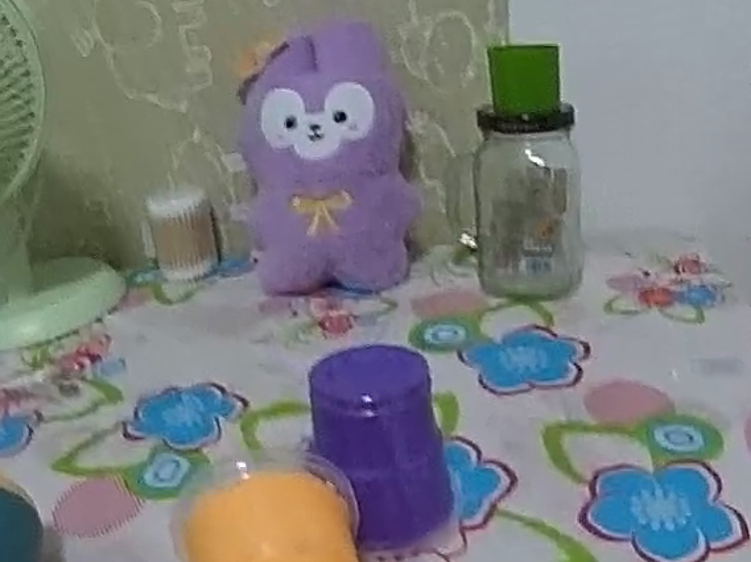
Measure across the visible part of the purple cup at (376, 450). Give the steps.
True size ≈ 9.3 cm
Endpoints: (356, 346), (397, 553)
Size in pixels = √((397 - 356)² + (553 - 346)²) = 211 px
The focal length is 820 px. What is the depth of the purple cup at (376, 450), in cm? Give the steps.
Depth = focal length · true size / size in pixels = 820 · 9.3 / 211 = 36.1 cm
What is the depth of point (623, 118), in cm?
67.8
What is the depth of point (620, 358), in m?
0.507
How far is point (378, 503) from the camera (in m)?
0.345
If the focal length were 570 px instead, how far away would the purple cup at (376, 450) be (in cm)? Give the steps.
Depth = focal length · true size / size in pixels = 570 · 9.3 / 211 = 25.1 cm
